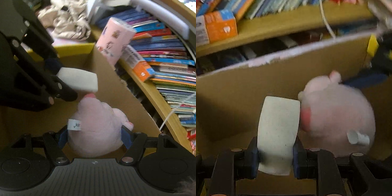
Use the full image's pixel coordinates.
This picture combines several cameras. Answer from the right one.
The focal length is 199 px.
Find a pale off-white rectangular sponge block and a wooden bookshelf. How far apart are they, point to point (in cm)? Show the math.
Pale off-white rectangular sponge block: at (278, 130), depth ≈ 13.5 cm
Wooden bookshelf: at (290, 21), depth ≈ 40.1 cm
Difference across the image ≈ 17.9 cm
Depth difference = 40.1 - 13.5 = 26.6 cm
Total distance = √(difference across the image² + depth difference²) = √(17.9² + 26.6²) = 32.1 cm
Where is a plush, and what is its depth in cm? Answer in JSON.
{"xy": [338, 119], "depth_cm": 15.5}
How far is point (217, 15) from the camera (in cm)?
35.1
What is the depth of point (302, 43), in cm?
53.6
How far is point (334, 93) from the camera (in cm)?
17.1
